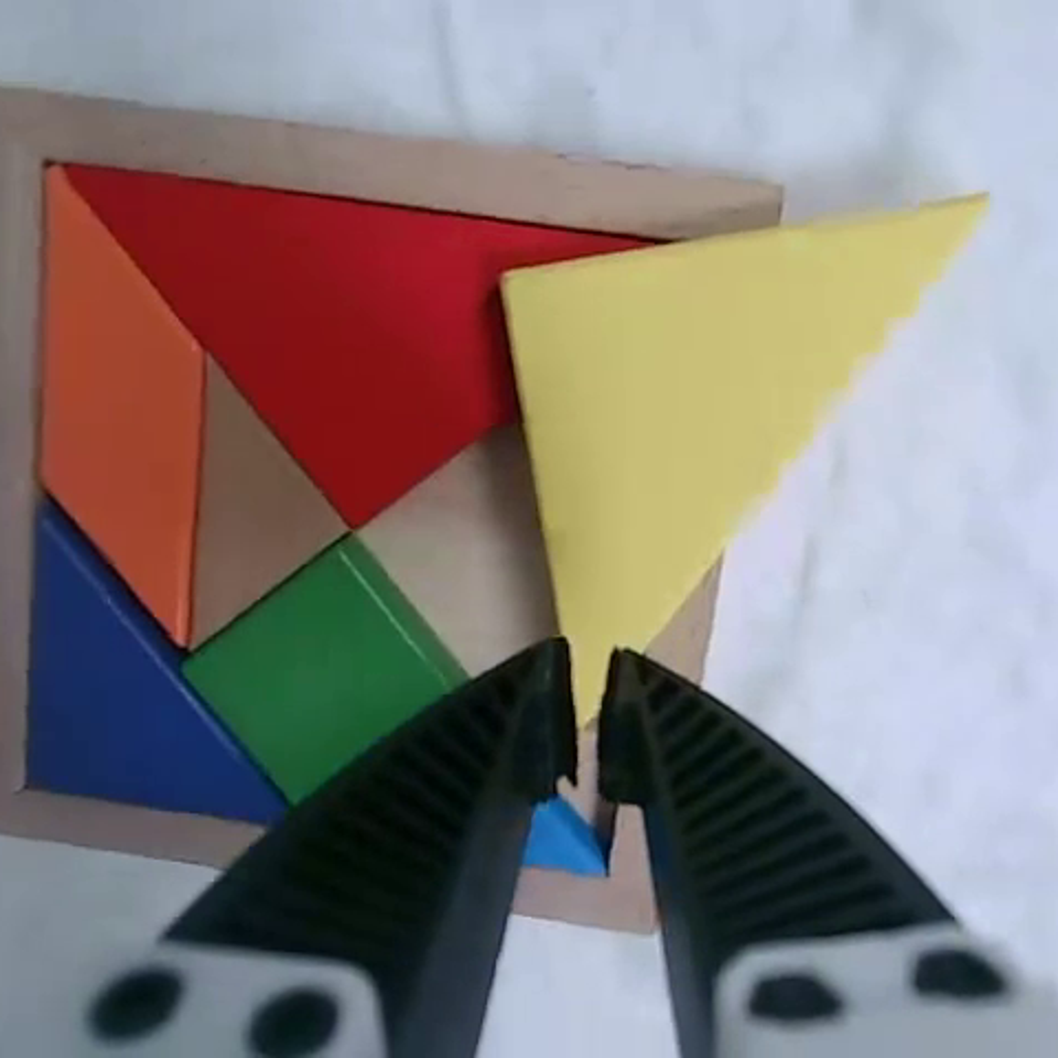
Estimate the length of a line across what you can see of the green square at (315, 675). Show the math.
Physical span: about 3.6 cm
Opposite edges: (235, 739), (409, 603)
Apparent span = sqrt((409 - 235)^2 + (739 - 603)^2) = 221 px
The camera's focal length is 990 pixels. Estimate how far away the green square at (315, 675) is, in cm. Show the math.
Depth = focal length * physical span / apparent span = 990 * 3.6 / 221 = 16.1 cm
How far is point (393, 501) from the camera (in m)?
0.158
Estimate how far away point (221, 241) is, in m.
0.152
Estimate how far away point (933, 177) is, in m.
0.152
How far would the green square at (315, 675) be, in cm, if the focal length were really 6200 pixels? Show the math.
Depth = focal length * physical span / apparent span = 6200 * 3.6 / 221 = 101.0 cm
